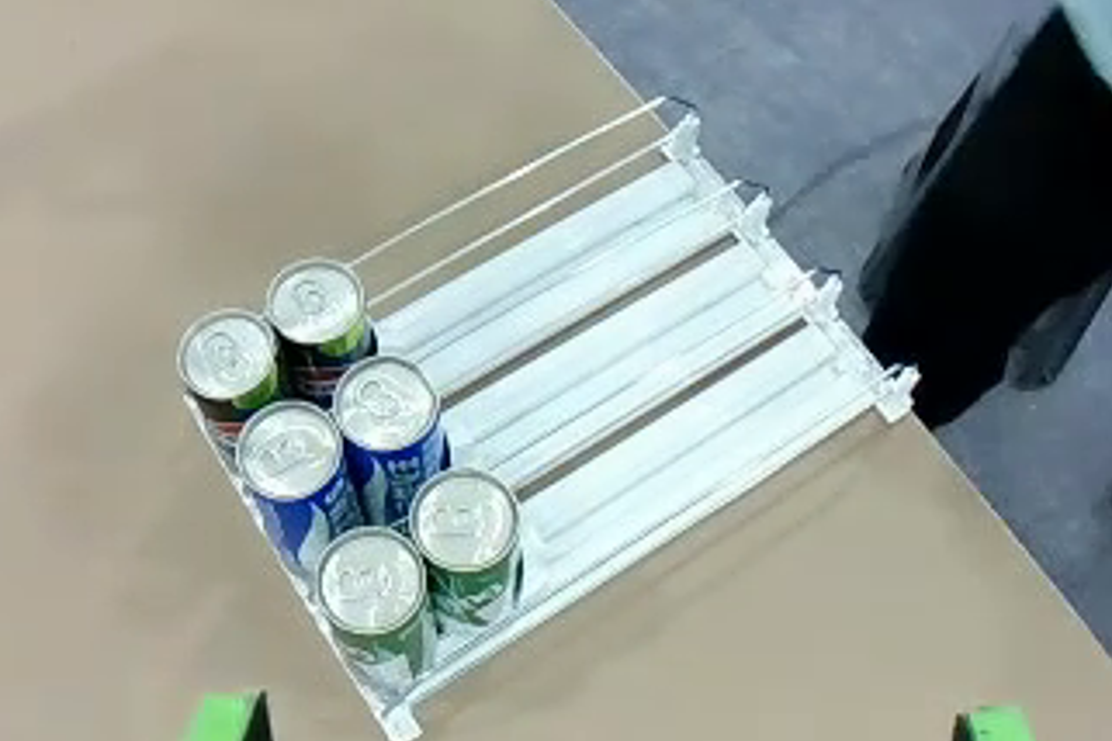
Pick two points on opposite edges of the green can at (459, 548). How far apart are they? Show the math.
Physical size ≈ 4.5 cm
Opposite edges: (422, 551), (519, 545)
Size in pixels = √((519 - 422)² + (551 - 545)²) = 97 px
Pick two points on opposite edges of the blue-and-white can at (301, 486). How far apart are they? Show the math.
Physical size ≈ 4.6 cm
Opposite edges: (257, 504), (344, 469)
Size in pixels = √((344 - 257)² + (504 - 469)²) = 94 px
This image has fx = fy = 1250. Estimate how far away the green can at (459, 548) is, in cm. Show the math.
Distance = focal length × physical size / size in pixels = 1250 × 4.5 / 97 = 58.0 cm
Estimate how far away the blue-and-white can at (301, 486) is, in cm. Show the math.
Distance = focal length × physical size / size in pixels = 1250 × 4.6 / 94 = 61.2 cm
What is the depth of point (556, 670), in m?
0.691
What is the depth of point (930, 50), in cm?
206.7
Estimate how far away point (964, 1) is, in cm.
212.5
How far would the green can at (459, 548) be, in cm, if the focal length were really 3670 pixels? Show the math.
Distance = focal length × physical size / size in pixels = 3670 × 4.5 / 97 = 170.3 cm
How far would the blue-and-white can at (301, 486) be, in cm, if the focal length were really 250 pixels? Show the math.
Distance = focal length × physical size / size in pixels = 250 × 4.6 / 94 = 12.2 cm
